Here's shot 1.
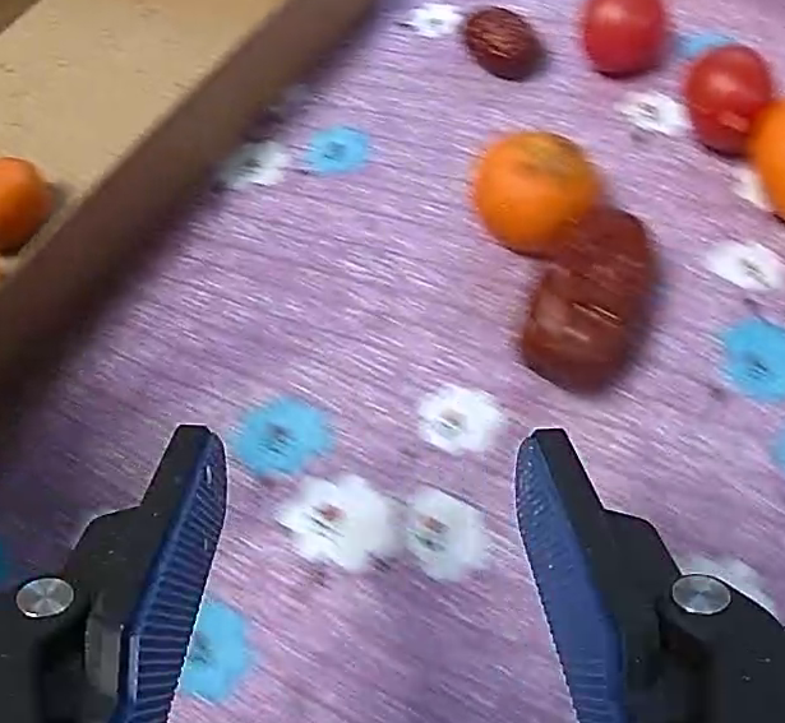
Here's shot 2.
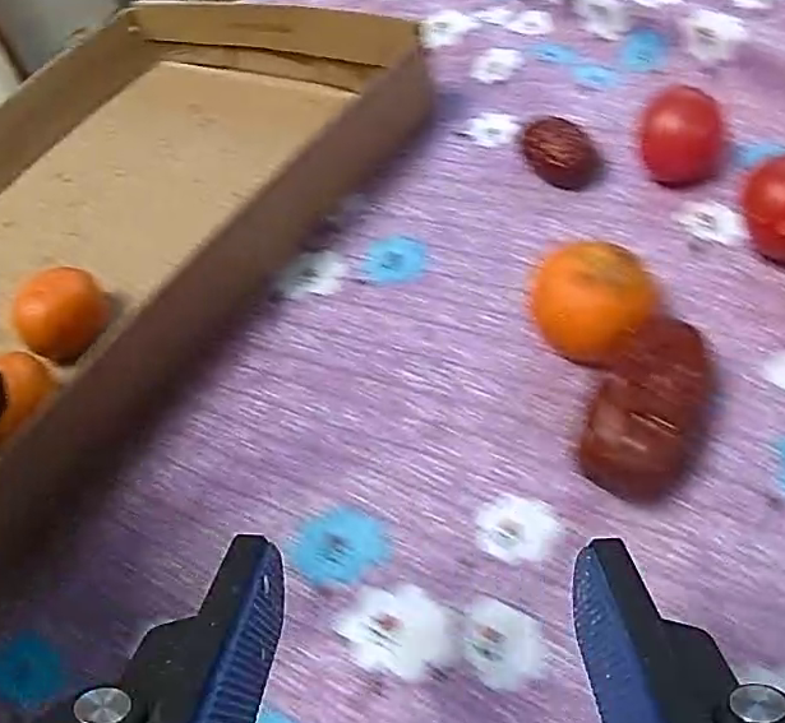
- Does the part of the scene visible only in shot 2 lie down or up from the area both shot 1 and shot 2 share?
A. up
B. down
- A. up
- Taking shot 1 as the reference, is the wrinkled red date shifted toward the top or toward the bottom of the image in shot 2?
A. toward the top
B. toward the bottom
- B. toward the bottom
